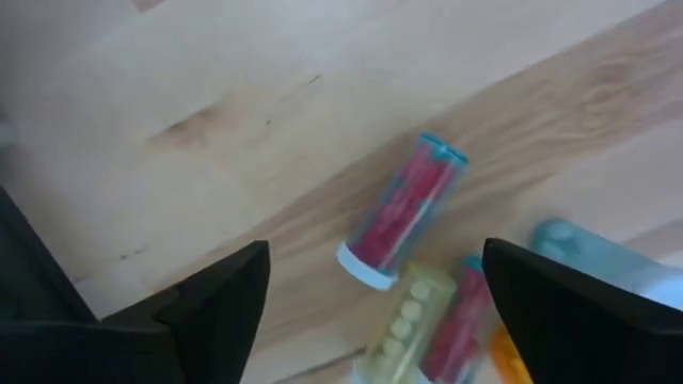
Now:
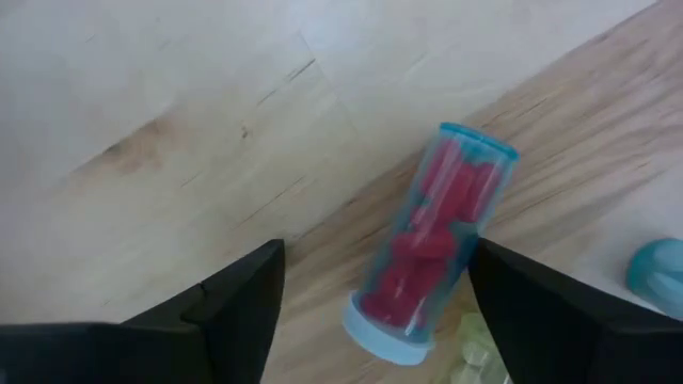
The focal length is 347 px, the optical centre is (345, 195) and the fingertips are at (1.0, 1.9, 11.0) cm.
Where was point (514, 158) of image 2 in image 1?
[465, 161]
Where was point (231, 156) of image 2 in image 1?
[256, 137]
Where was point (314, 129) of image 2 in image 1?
[317, 122]
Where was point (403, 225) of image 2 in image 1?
[386, 201]
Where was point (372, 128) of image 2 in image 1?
[359, 124]
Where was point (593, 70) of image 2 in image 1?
[512, 97]
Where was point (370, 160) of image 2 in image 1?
[357, 146]
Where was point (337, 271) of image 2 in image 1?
[328, 223]
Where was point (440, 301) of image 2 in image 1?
[404, 251]
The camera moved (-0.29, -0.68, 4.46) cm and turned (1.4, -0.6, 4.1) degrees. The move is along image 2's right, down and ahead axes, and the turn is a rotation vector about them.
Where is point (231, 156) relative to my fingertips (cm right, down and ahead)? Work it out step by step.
In image 1: (256, 137)
Lens distortion: small
With the camera's turn undone = (256, 137) rotated by (-1.4, 0.6, -4.1) degrees = (257, 152)
Disparity in x = 257 - 231 = 26 px
Pixels from centre = 257 - 345 = -88 px
Depth = (focal length * move right - pixels from centre * move ahead) / disparity = (347 * (-0.29) - (-88) * 4.46) / 26 = (-100.63 - (-392.48)) / 26 = 291.85 / 26 = 11.2 cm
Right of the camera = (x - centre x) * depth / focal length = (231 - 345) * 11.2 / 347 = -3.7 cm
Down from the camera = (y - centre y) * depth / focal length = (156 - 195) * 11.2 / 347 = -1.3 cm
From the fingertips = (right, down, depth) - fingertips = (-3.7, -1.3, 11.2) - (1.0, 1.9, 11.0) = (-4.7, -3.2, 0.2) cm
If I closed now, would that point be between the fingertips? no
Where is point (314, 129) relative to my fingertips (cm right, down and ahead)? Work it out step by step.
In image 1: (317, 122)
Lens distortion: small
With the camera's turn undone = (317, 122) rotated by (-1.4, 0.6, -4.1) degrees = (316, 133)
Disparity in y = 133 - 129 = 4 px, too small to triangulate
Estimated depth ~ 10.2 cm
Right of the camera = (x - centre x) * depth / focal length = (314 - 345) * 10.2 / 347 = -0.9 cm
Down from the camera = (y - centre y) * depth / focal length = (129 - 195) * 10.2 / 347 = -1.9 cm
From the fingertips = (right, down, depth) - fingertips = (-0.9, -1.9, 10.2) - (1.0, 1.9, 11.0) = (-1.9, -3.8, -0.8) cm
If I closed now, would that point be between the fingertips? no
